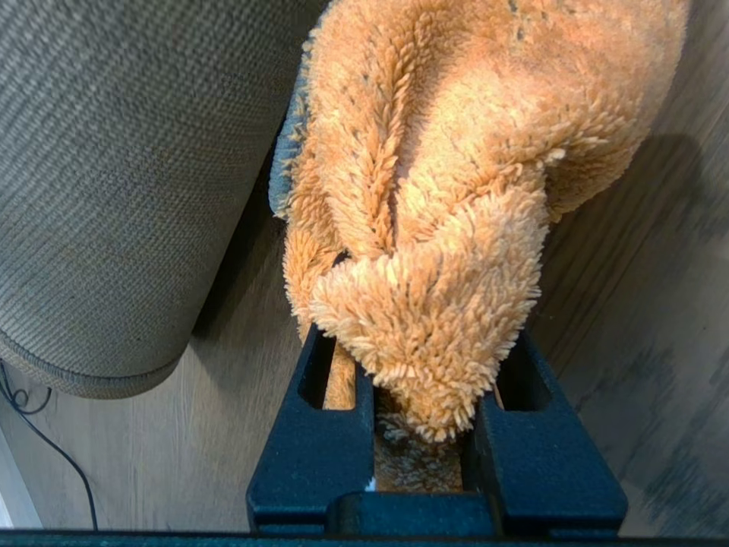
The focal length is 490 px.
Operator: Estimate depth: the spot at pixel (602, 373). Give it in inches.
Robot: 6.1in or so.
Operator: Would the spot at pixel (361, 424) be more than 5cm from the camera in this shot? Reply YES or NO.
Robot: YES.
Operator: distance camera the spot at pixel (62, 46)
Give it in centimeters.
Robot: Looks like 13.9cm.
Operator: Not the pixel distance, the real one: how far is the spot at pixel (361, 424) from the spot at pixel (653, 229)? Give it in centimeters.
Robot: It's about 11.0cm.
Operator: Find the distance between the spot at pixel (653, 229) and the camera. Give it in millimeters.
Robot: Close to 140mm.
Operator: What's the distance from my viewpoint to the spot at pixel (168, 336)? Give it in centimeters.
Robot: Close to 28.5cm.
